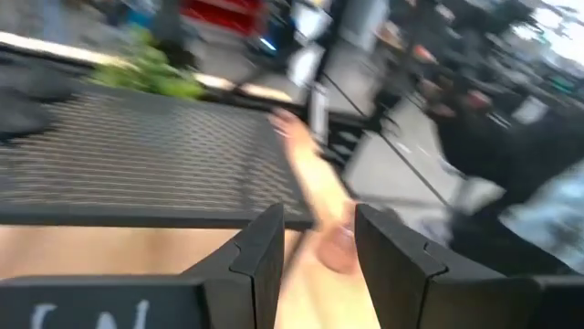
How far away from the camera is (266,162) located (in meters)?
0.318

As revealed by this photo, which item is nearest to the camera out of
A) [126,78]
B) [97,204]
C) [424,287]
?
[424,287]

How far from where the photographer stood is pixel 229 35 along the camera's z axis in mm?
3247

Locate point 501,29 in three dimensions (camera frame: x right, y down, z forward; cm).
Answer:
(140.0, -92.9, 197.5)

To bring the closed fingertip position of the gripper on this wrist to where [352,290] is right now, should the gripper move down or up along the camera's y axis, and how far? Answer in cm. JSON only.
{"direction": "down", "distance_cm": 14.3}

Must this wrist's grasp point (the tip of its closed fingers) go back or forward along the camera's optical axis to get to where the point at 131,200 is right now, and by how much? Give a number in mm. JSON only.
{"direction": "forward", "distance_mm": 107}

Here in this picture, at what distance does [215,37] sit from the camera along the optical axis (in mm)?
3210

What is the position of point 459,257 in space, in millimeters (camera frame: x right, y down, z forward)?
(37, 20, 66)

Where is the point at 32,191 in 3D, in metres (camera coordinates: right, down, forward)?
(-0.176, 0.016, 0.196)

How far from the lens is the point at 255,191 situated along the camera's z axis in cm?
27.2

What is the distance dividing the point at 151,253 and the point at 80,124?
15.8cm

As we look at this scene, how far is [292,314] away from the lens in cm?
33.4

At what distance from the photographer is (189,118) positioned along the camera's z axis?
1.137ft

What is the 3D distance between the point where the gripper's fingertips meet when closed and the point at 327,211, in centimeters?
40.5

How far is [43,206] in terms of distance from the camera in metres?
0.191

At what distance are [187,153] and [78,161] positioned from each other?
8.7 centimetres

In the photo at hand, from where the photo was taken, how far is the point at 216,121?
1.181 ft

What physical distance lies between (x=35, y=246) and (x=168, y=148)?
180 millimetres

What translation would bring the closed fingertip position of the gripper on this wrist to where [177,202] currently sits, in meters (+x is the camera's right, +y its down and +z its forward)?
(-0.101, 0.008, 0.120)

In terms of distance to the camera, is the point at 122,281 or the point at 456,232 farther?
the point at 456,232

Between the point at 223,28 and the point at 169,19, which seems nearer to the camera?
the point at 169,19

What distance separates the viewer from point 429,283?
58mm

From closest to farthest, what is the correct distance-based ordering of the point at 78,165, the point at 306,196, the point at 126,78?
the point at 78,165
the point at 306,196
the point at 126,78

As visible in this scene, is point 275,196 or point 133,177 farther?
point 275,196

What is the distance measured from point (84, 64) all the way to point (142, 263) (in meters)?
0.593

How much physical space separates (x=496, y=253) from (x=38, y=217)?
90.7 cm

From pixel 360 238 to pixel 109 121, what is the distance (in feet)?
0.964
